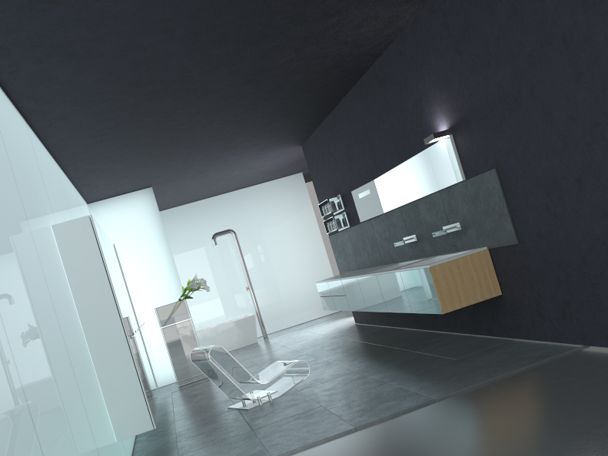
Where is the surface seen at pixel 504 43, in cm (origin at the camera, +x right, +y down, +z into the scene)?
(181, -167, 629)

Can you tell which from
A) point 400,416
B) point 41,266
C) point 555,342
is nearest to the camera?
point 41,266

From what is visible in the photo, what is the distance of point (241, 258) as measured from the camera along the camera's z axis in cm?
1657

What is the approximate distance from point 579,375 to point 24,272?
14.2ft

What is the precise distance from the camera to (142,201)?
13.2m

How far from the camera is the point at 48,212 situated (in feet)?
22.1

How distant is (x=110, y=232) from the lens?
513 inches

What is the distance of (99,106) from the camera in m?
7.49

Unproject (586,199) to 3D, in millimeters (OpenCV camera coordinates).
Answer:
(2363, -238, 5752)

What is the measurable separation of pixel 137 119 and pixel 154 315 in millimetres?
5542

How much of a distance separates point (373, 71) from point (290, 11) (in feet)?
10.2

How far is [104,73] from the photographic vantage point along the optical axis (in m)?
6.56

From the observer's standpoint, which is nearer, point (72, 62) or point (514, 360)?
point (72, 62)

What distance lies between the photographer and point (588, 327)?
20.3ft

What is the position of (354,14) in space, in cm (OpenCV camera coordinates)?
(52, -218, 710)

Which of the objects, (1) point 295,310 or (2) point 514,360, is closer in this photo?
(2) point 514,360

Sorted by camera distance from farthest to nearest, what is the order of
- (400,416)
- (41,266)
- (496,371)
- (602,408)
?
(496,371), (400,416), (41,266), (602,408)

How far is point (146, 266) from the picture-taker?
515 inches

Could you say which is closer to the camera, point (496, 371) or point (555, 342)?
point (496, 371)

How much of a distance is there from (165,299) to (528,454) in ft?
32.3

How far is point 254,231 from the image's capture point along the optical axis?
17.5 metres

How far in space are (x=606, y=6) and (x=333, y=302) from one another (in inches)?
302

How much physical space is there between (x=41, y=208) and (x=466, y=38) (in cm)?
443
